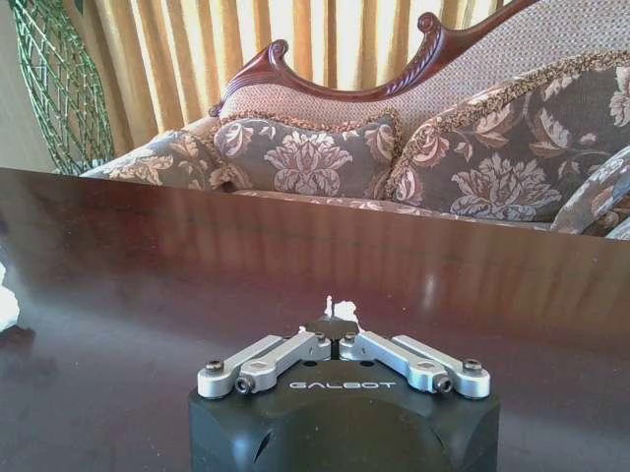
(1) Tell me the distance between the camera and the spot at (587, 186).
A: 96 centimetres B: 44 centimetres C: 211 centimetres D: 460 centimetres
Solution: A
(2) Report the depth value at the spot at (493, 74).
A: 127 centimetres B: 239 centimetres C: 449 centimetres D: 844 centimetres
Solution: A
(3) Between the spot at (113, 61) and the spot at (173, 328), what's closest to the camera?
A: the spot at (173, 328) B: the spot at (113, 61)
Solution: A
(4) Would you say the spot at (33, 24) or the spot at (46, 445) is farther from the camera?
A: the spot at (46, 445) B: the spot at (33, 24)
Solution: B
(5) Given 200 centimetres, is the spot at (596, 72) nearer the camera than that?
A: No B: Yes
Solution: B
